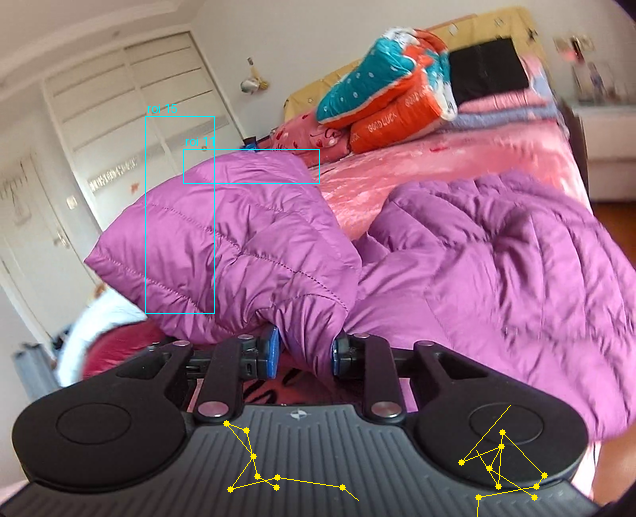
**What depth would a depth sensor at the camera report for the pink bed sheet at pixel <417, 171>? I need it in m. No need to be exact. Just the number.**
0.8

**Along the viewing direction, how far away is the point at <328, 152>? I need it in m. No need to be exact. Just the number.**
1.4

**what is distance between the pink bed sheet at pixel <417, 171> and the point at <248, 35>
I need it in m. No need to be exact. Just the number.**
2.0

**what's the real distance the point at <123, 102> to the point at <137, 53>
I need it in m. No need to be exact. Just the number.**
0.5

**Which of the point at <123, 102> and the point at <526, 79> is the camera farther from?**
point at <123, 102>

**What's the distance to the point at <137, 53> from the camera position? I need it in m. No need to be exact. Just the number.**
1.8

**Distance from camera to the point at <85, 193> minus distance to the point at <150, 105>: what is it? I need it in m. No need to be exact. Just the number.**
-0.3

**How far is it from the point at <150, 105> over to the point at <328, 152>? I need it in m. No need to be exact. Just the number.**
1.7

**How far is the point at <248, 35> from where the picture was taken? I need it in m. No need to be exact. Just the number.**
1.8

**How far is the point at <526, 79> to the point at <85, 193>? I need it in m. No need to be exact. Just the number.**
2.7

